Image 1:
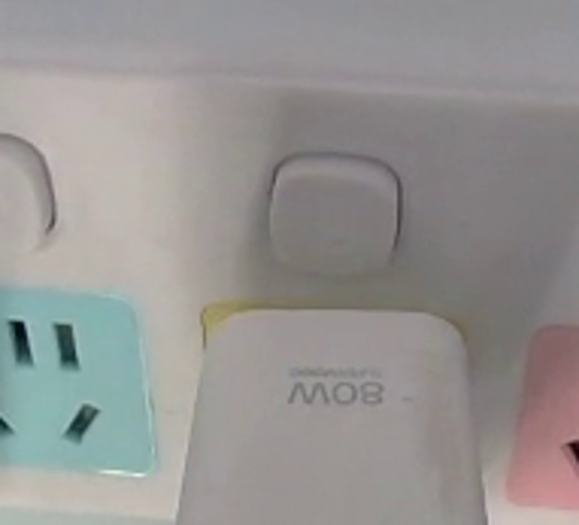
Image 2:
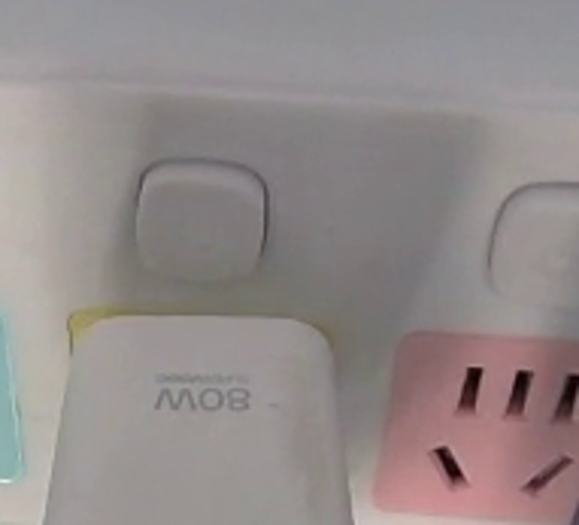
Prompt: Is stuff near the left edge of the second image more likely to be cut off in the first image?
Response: no

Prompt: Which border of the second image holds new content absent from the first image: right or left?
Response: right

